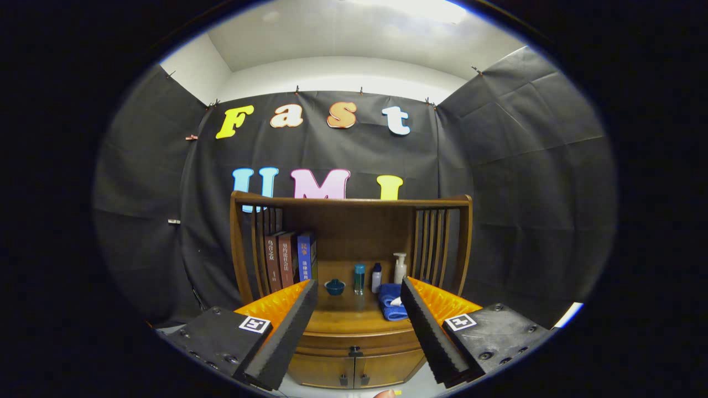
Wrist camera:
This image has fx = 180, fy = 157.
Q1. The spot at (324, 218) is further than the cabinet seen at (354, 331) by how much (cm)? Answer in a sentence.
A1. My estimate is 35.7 centimetres.

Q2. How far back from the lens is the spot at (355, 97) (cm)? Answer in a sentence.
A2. It's roughly 95.6 centimetres from the lens.

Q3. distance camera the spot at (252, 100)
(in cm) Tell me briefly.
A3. 89.2 centimetres from the camera.

